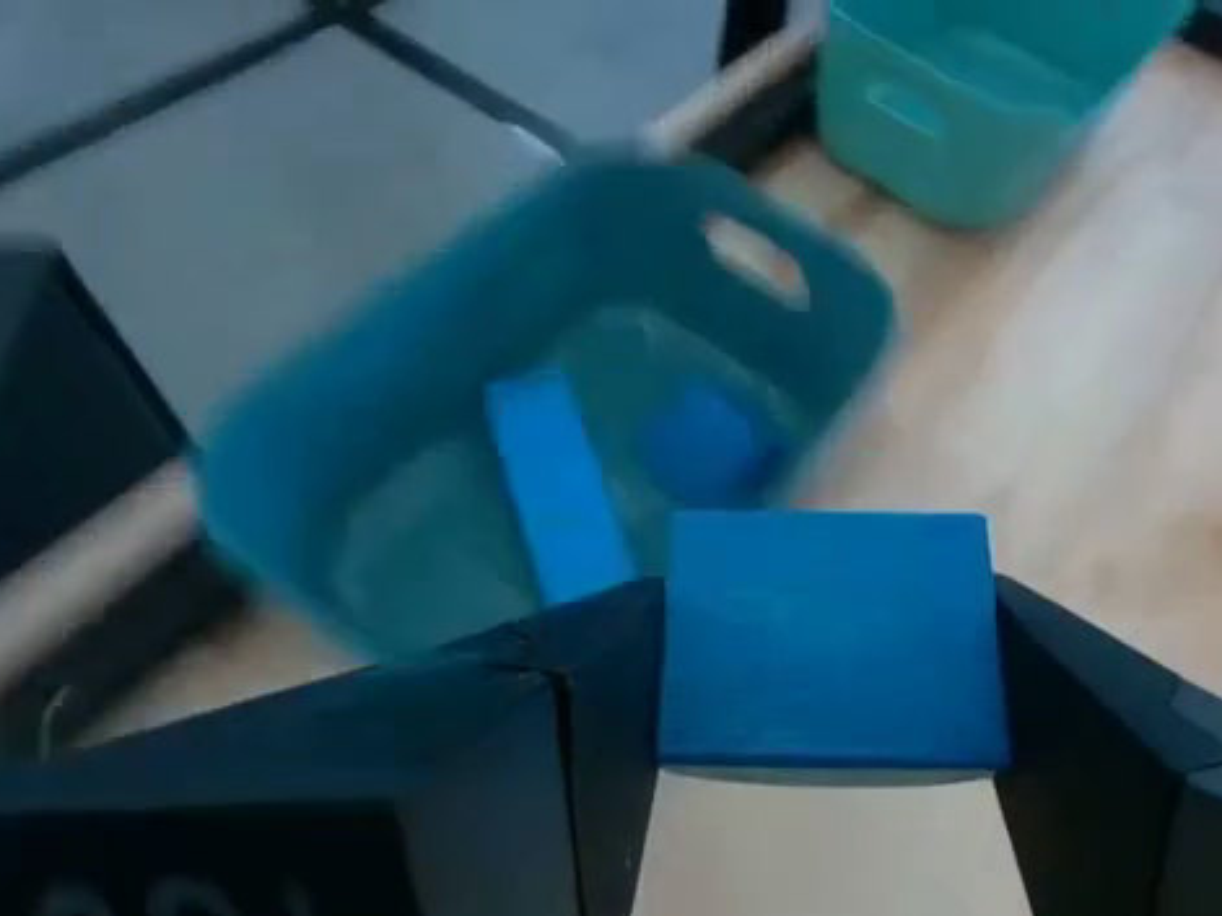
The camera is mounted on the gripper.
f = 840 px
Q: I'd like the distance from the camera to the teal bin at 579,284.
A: I'd say 25.5 cm.
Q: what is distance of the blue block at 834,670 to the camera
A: Its depth is about 9.1 cm.
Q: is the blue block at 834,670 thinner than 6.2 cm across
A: yes
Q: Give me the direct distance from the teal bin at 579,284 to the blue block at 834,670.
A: Looks like 19.2 cm.
